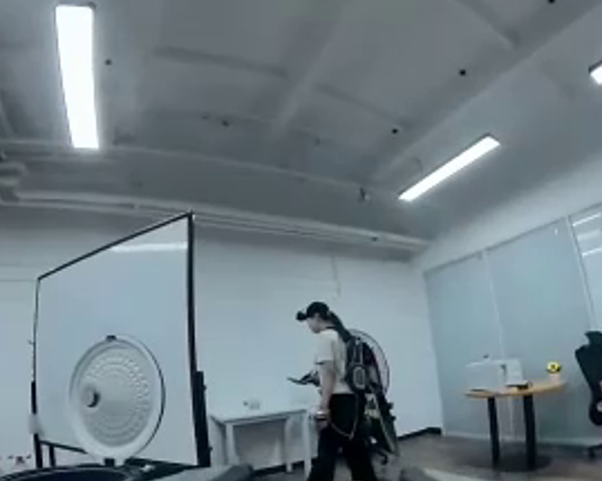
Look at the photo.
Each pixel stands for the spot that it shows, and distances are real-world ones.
Q: What's the spatial distance between the spot at [556, 401] and the spot at [289, 182]? No need to be exact. Say it as you would aloud.
A: three hundred ninety-nine centimetres
Q: Can you tell how far the spot at [83, 267] is from the camera? No need to be exact. Say it as you would aloud.
A: one hundred forty-three centimetres
Q: Find the depth of the spot at [571, 135]. No need to be exact. Say it as you would aloud.
A: three hundred four centimetres
Q: Out of the spot at [245, 204] and the spot at [421, 294], which one is the farther away?
A: the spot at [421, 294]
